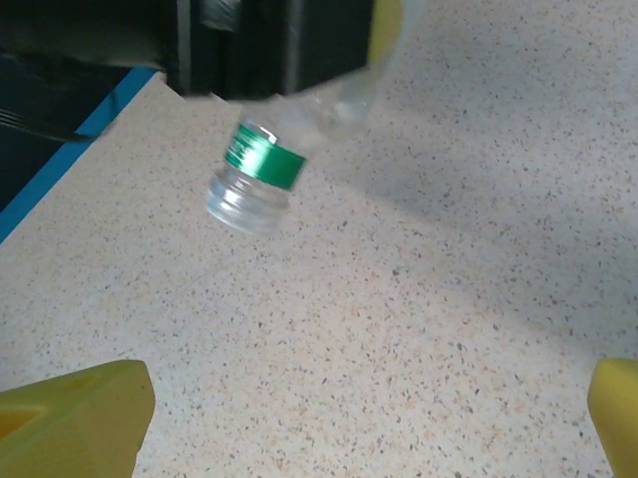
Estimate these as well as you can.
<question>Tell me the sideways distance I'd have to cover to line up with the bottle at pixel (282, 131). Answer in inches. Reply in plain English.</question>
<answer>Taken left-right from the claw, the bottle at pixel (282, 131) is located 1.5 inches left.</answer>
<question>Question for the scene: gripper goes 7 inches ahead in its facing direction — is the bottle at pixel (282, 131) still beyond it?</question>
<answer>no</answer>
